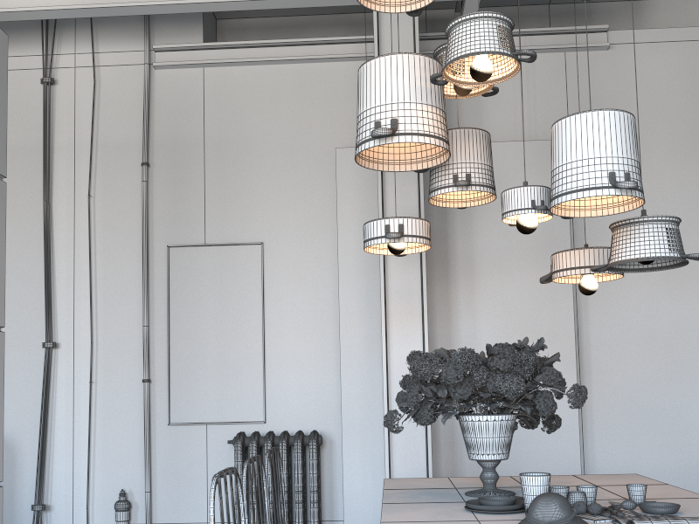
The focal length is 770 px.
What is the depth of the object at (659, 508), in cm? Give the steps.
Edges: (638, 506), (679, 509)
Actual span ≈ 13.9 cm
Span in pixels = √((679 - 638)² + (509 - 506)²) = 41 px
Depth = focal length × actual span / span in pixels = 770 × 13.9 / 41 = 261.0 cm
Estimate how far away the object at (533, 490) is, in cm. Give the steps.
Edges: (527, 472), (527, 509)
Actual span ≈ 12.4 cm
Span in pixels = 509 - 472 = 37 px
Depth = focal length × actual span / span in pixels = 770 × 12.4 / 37 = 258.1 cm
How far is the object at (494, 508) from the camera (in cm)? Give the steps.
Edges: (464, 507), (524, 509)
Actual span ≈ 21.2 cm
Span in pixels = √((524 - 464)² + (509 - 507)²) = 60 px
Depth = focal length × actual span / span in pixels = 770 × 21.2 / 60 = 272.1 cm
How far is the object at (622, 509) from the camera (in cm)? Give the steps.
Edges: (605, 509), (637, 507)
Actual span ≈ 10.5 cm
Span in pixels = √((637 - 605)² + (509 - 507)²) = 32 px
Depth = focal length × actual span / span in pixels = 770 × 10.5 / 32 = 252.7 cm
